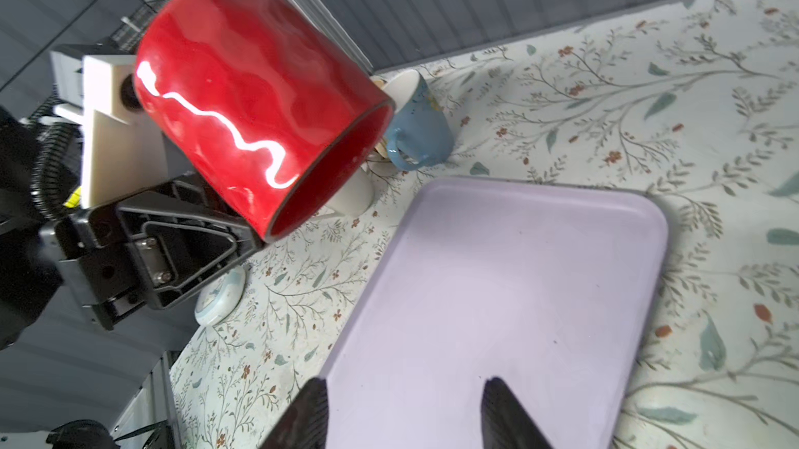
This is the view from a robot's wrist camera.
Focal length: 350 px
In the tool frame, what's the up/down move from the current aim to the mug at pixel (254,106)? Give it in centimetres. Round it. Use signs: + is down. Answer: -6
Tell me the sideways offset of the tray at pixel (491,281) relative to the end effector. Give it in centimetres. Round it. Use signs: + is right. Answer: 8
How far is the mug at pixel (254,106) displaced sideways from the gripper fingers? Give it in centimetres. Round it. Count right as positive. Answer: -6
How much more forward travel do the fingers need to be level with the mug at pixel (254,106)? Give it in centimetres. Round it. Answer: 7
